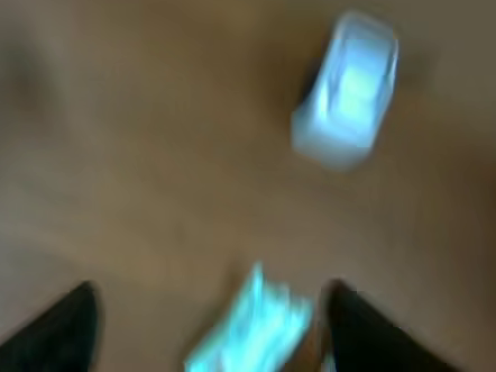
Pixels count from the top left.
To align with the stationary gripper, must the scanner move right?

no

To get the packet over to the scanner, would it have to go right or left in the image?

right

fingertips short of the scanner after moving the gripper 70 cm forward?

no

